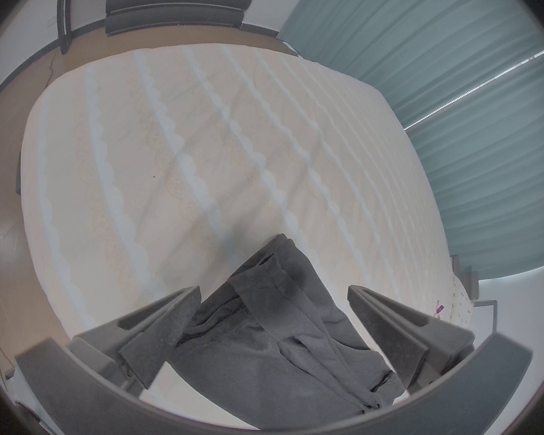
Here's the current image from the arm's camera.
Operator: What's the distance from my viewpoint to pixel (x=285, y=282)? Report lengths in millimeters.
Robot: 157
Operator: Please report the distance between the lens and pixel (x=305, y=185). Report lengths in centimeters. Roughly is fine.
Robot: 22
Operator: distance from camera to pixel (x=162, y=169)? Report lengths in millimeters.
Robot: 134
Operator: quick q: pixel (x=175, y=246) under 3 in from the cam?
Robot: No.
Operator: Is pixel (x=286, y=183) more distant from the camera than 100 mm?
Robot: Yes.
